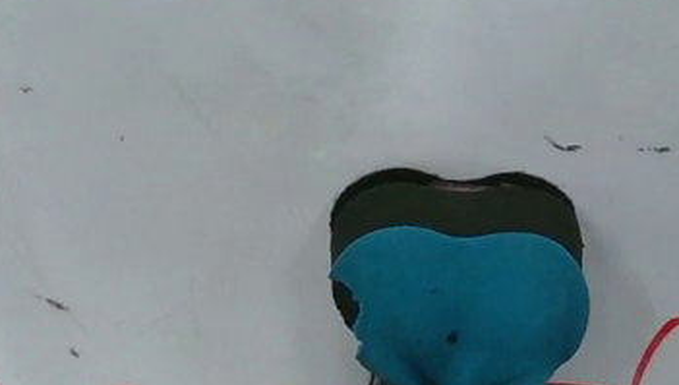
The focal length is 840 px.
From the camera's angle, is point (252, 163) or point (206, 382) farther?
point (206, 382)

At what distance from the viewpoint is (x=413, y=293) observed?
0.120 m

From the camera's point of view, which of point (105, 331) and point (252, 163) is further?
point (105, 331)

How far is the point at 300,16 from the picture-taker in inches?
4.75

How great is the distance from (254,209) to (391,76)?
0.119 feet

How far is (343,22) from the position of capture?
0.393 ft

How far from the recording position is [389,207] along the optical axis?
0.420 ft

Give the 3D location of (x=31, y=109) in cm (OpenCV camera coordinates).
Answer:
(-4.6, -1.2, 14.1)

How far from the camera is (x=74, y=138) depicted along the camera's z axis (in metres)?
0.143

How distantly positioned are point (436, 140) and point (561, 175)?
0.066 ft

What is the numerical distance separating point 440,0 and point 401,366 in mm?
51

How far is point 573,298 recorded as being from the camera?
11.8 cm

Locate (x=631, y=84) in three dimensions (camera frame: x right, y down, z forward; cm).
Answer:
(4.2, -1.6, 11.5)

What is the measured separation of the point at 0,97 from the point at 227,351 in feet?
0.200

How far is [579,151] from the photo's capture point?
0.407ft

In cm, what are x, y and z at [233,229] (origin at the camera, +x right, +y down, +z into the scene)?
(-1.7, 0.7, 14.9)

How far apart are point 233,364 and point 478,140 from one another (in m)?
0.074

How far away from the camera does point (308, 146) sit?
0.134 meters

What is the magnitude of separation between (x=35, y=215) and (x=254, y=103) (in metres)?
0.049

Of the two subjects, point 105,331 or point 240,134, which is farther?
point 105,331

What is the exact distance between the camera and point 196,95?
0.435 feet
